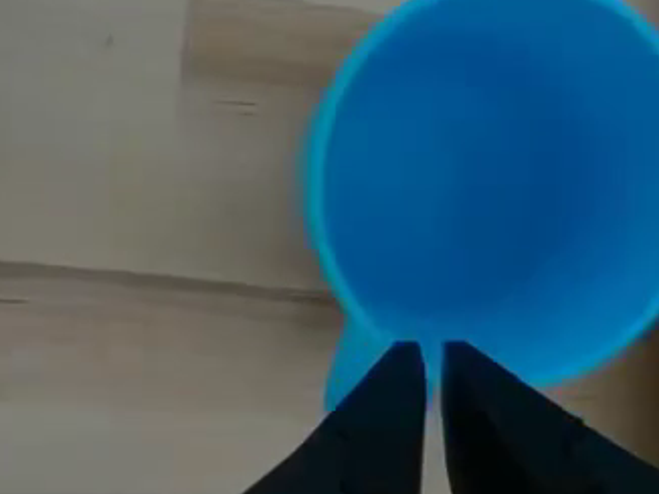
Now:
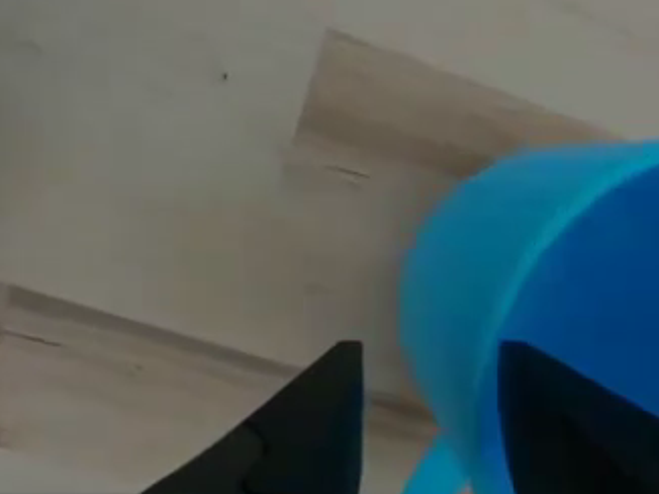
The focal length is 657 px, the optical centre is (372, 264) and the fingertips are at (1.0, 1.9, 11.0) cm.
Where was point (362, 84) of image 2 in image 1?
[232, 25]
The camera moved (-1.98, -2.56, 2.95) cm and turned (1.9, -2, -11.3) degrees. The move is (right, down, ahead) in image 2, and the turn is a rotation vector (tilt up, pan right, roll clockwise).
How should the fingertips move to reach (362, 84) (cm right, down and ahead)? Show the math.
Match in image 1: (232, 25)
Lens distortion: small
With the camera's turn undone = (232, 25) rotated by (-1.9, 2, 11.3) degrees = (304, 30)
Parallax in x = 304 - 362 = -58 px
Pixels from centre = 304 - 372 = -68 px
Depth = (focal length * move right - pixels from centre * move ahead) / parallax = (657 * (-1.98) - (-68) * 2.95) / (-58) = (-1300.86 - (-200.6)) / (-58) = -1100.26 / (-58) = 19.0 cm
Right of the camera = (x - centre x) * depth / focal length = (362 - 372) * 19.0 / 657 = -0.3 cm
Down from the camera = (y - centre y) * depth / focal length = (84 - 264) * 19.0 / 657 = -5.2 cm
Offset = (right, down, depth) - fingertips = (-0.3, -5.2, 19.0) - (1.0, 1.9, 11.0) = (-1.3, -7.1, 8.0) cm
Between the fingers? no
